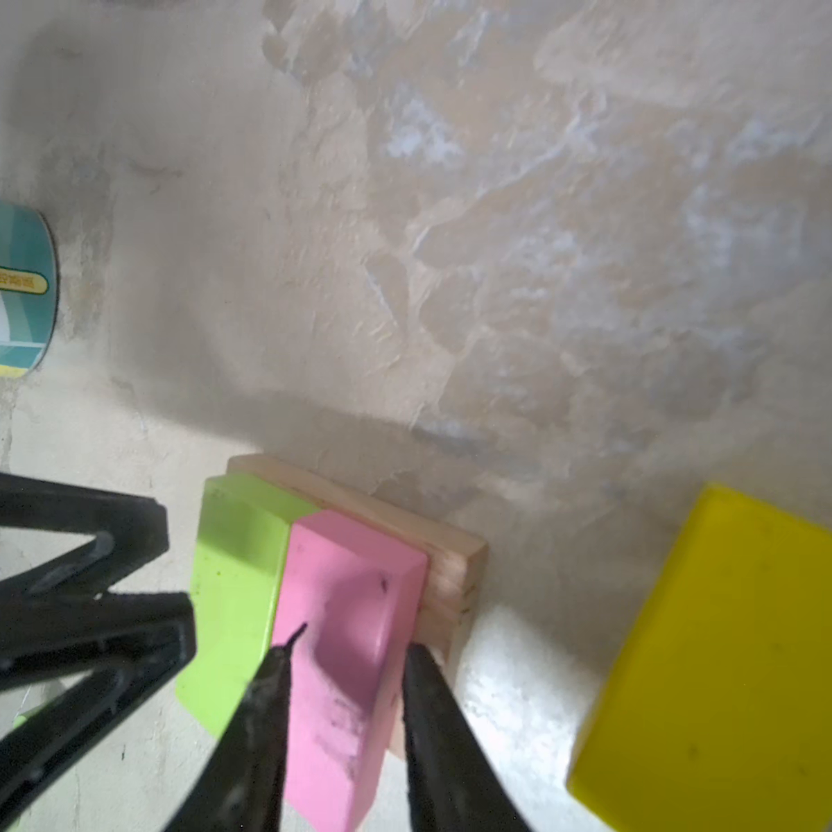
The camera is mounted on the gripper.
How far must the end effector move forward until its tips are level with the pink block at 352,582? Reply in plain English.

The forward distance from the fingertips along the approach axis to the pink block at 352,582 is 10 millimetres.

